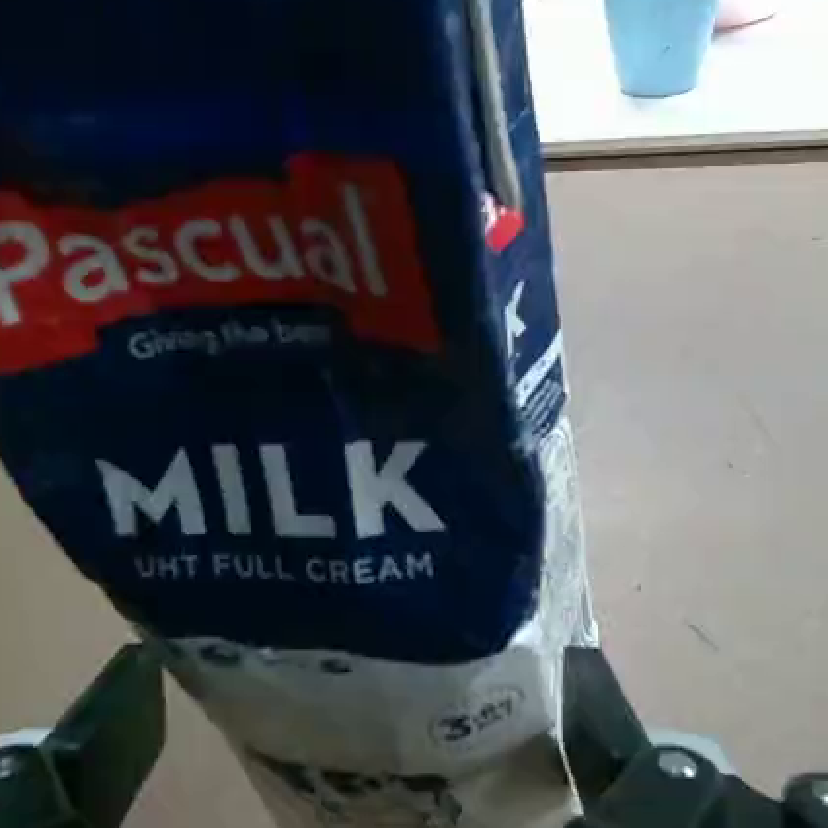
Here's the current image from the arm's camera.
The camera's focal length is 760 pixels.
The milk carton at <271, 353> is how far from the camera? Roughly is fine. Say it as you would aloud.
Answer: eight centimetres
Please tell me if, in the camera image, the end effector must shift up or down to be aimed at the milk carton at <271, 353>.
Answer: up
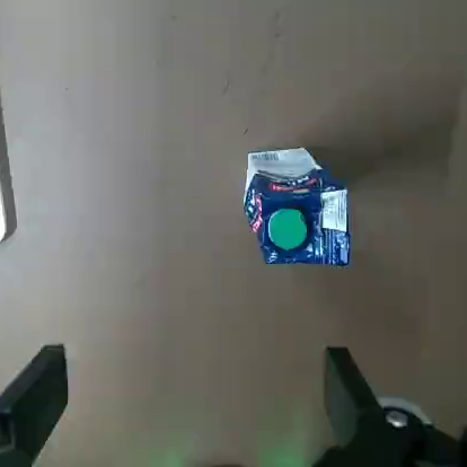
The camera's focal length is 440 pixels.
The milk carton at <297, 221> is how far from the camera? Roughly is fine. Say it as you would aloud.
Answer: thirty-six centimetres
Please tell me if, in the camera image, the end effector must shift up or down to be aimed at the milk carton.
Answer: up
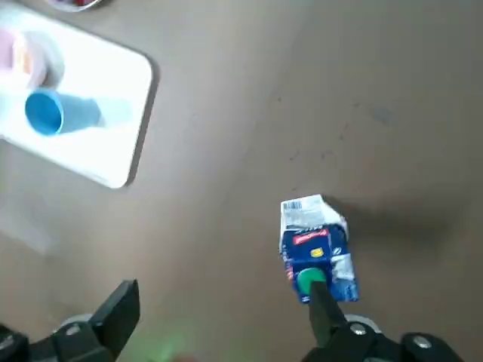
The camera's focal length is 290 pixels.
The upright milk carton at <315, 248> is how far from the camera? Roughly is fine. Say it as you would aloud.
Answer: thirty-six centimetres
